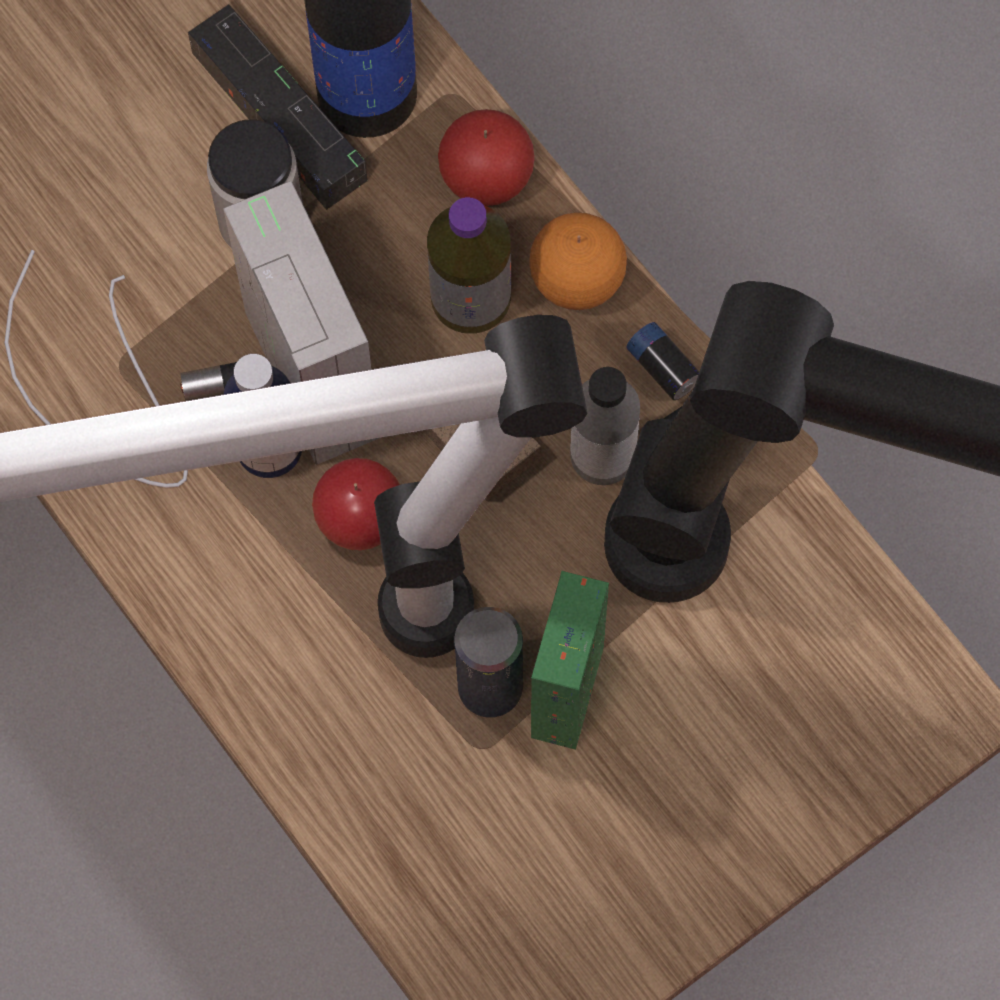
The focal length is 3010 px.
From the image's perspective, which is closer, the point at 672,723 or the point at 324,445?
the point at 324,445

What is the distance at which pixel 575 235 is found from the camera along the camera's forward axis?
2.511 m

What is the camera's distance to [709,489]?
227.7 cm

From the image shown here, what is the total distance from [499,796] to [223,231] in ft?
1.786

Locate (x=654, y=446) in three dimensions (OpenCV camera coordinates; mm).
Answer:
(121, -42, 2352)

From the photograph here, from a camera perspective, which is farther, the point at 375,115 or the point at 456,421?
the point at 375,115

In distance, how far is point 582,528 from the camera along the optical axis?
250.1 centimetres

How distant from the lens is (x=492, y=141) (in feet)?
8.341

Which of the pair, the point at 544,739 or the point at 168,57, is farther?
the point at 168,57

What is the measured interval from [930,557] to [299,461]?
3.332 feet

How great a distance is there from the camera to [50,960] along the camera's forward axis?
315.6cm

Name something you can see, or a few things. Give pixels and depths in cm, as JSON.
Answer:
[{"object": "battery", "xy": [206, 381], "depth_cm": 252.2}]

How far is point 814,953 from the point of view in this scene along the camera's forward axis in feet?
10.343

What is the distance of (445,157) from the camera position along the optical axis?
255.7cm

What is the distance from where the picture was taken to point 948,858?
10.456ft

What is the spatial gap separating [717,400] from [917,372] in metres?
0.140

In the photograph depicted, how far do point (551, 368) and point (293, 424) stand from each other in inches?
6.99

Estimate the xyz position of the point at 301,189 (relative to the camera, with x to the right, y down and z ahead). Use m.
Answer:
(-0.173, -0.270, 2.613)
